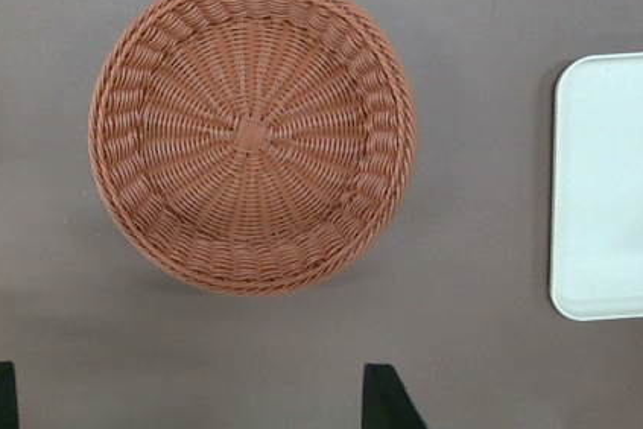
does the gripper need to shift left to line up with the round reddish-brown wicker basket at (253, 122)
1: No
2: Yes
1
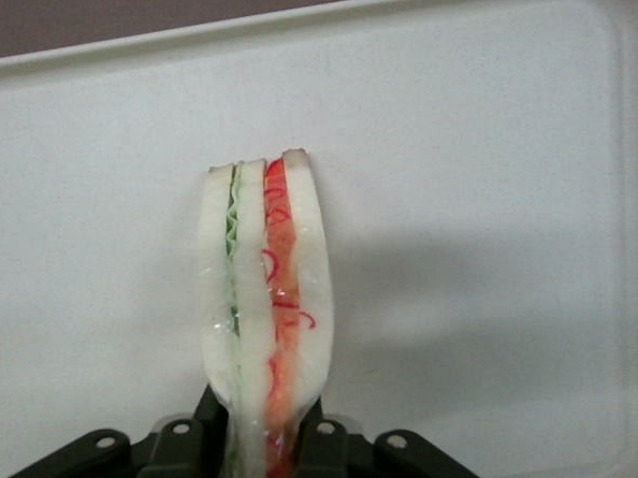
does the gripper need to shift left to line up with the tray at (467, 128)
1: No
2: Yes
1
